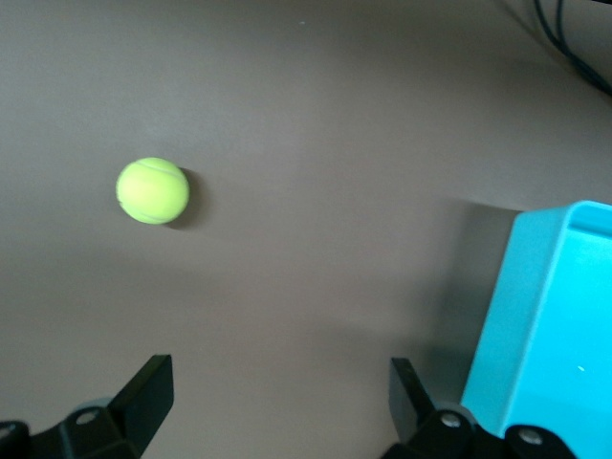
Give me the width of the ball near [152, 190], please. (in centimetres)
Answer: 6.9
